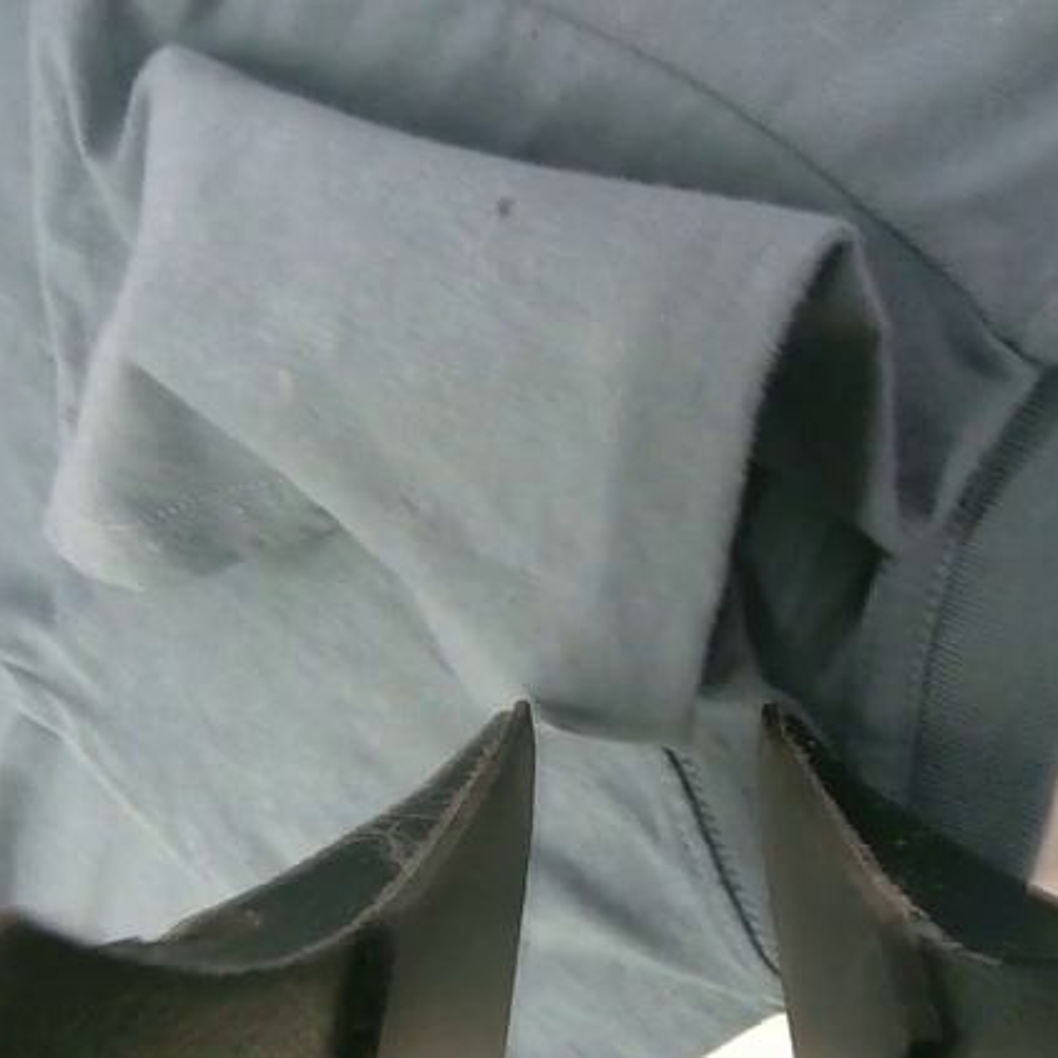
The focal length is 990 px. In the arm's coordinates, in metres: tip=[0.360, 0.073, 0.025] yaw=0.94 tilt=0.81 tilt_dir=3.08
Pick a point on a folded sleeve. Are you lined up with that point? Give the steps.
Folded sleeve: pixel (488, 378)
Where the gripper would land if lowered straight down: (643, 742)
Offset right in the image ≈ -0.003 m
Offset up in the image ≈ 0.053 m
Image right, in the arm's axes = (cos(yaw), sin(yaw)) = (cos(0.94), sin(0.94)) = (0.590, 0.808)
Image up, in the arm's axes = (-sin(yaw), cos(yaw)) = (-0.808, 0.590)
Move = offset right × image right + offset up × image up = -0.003 × (0.590, 0.808) + 0.053 × (-0.808, 0.590) = (-0.045, 0.029) m
Target = tip + move = (0.360, 0.073) + (-0.045, 0.029) = (0.315, 0.102) m
Distance to move = √((-0.045)² + 0.029²) = 0.054 m
Lined up (within 0.02 m)? 0.054 ≥ 0.02, so no
